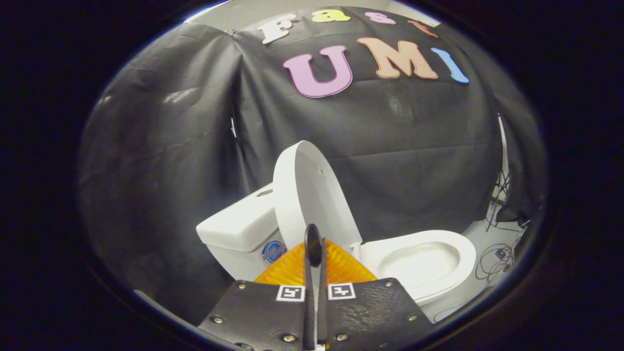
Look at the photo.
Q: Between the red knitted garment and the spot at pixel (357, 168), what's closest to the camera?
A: no red knitted garment in view
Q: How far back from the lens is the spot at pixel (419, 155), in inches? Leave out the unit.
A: 23.6
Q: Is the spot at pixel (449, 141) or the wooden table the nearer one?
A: no wooden table in view
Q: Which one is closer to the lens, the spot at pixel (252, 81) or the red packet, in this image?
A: not in view
